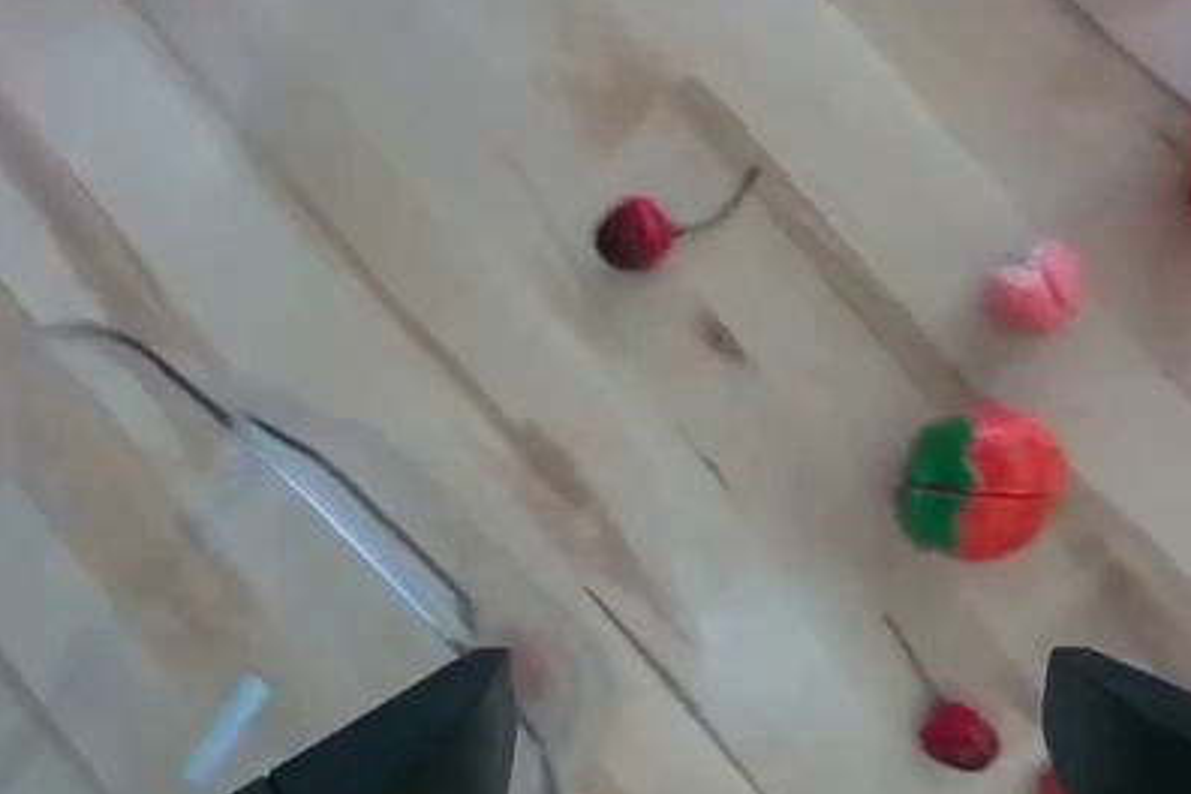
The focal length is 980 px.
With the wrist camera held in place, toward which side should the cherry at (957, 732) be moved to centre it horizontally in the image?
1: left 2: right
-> 1
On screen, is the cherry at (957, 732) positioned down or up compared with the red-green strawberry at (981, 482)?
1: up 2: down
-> 2
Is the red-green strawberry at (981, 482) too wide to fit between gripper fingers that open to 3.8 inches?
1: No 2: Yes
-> 1
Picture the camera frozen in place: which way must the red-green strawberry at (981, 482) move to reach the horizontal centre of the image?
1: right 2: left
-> 2
